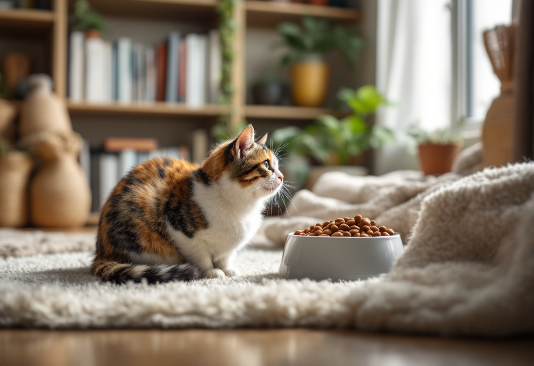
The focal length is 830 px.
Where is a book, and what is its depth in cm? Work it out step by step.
Position in the image: (214, 67)
Edges: (214, 29), (214, 103)
Size in pixels = 103 - 29 = 74 px
Physical size ~ 20.7 cm
Depth = focal length * physical size / size in pixels = 830 * 20.7 / 74 = 232.2 cm
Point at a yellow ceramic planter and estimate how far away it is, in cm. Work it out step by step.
Position in the image: (309, 83)
Edges: (306, 106), (312, 61)
Size in pixels = sqrt((312 - 306)**2 + (106 - 61)**2) = 45 px
Physical size ~ 13.1 cm
Depth = focal length * physical size / size in pixels = 830 * 13.1 / 45 = 241.6 cm
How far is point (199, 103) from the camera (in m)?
2.33
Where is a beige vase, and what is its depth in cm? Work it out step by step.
Position in the image: (59, 182)
Edges: (54, 133), (61, 226)
Size in pixels = sqrt((61 - 54)**2 + (226 - 133)**2) = 93 px
Physical size ~ 23.9 cm
Depth = focal length * physical size / size in pixels = 830 * 23.9 / 93 = 213.3 cm
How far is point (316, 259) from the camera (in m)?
1.24
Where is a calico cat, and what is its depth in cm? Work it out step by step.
Position in the image: (187, 214)
Edges: (91, 267), (276, 163)
Size in pixels = sqrt((276 - 91)**2 + (267 - 163)**2) = 212 px
Physical size ~ 33.6 cm
Depth = focal length * physical size / size in pixels = 830 * 33.6 / 212 = 131.5 cm
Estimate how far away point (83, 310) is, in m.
1.09
